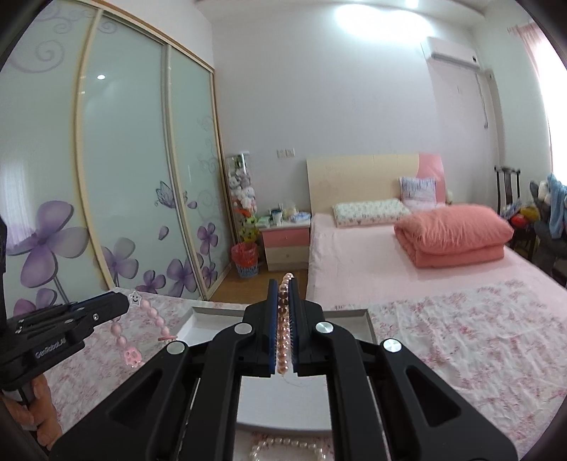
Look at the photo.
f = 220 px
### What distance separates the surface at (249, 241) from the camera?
About 86.8 inches

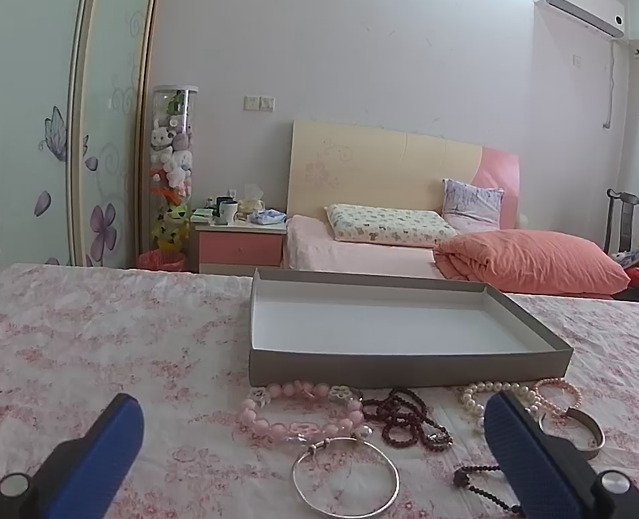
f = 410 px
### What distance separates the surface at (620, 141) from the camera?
About 102.1 inches

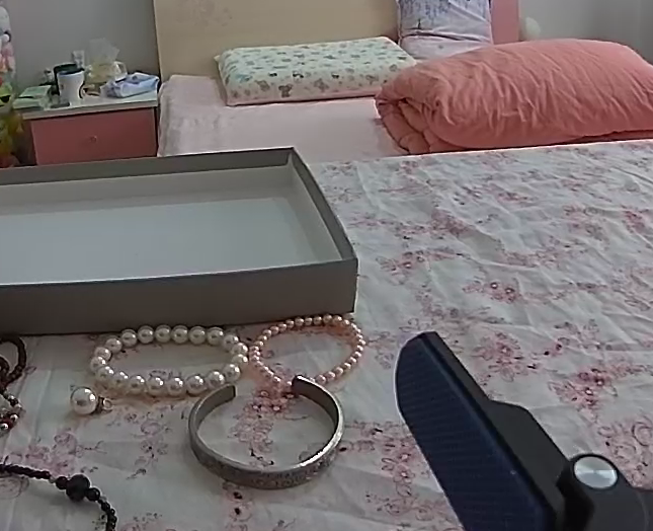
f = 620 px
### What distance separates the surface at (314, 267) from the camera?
About 13.3 inches

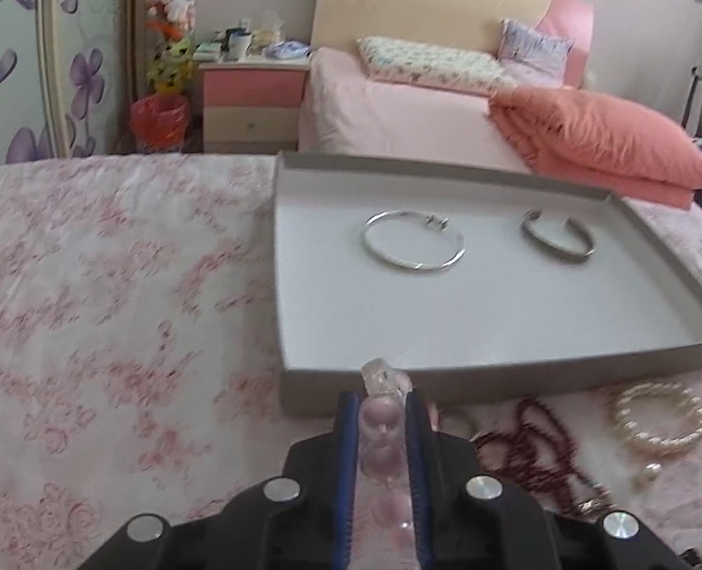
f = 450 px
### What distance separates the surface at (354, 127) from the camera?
About 49.8 inches

